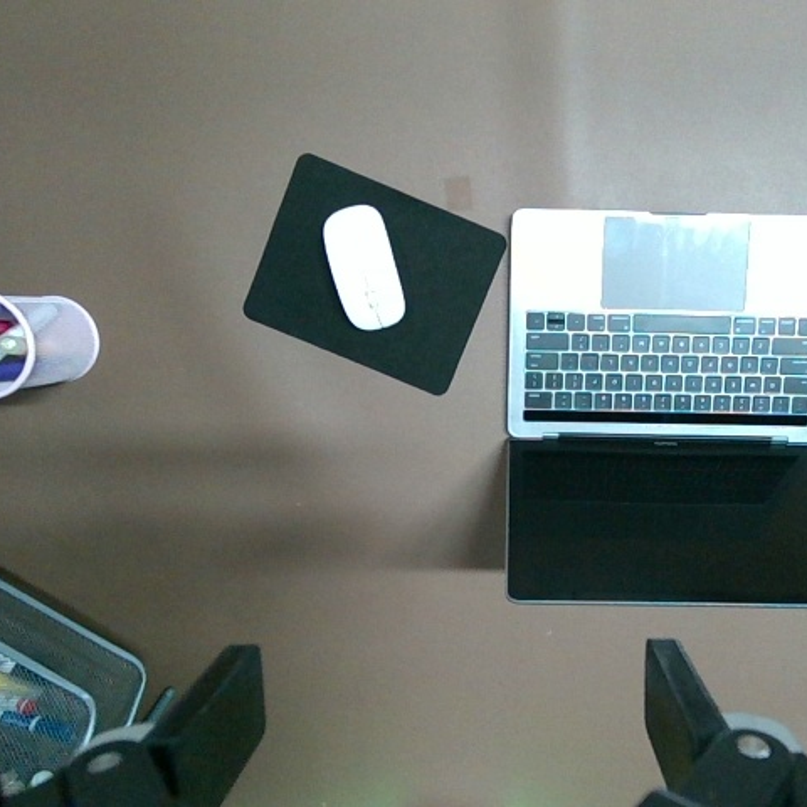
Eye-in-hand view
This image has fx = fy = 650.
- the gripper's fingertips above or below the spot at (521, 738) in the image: above
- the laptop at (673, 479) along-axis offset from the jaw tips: 16.3 inches
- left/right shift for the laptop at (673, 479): right by 6.5 inches
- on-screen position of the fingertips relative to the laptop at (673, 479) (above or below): below
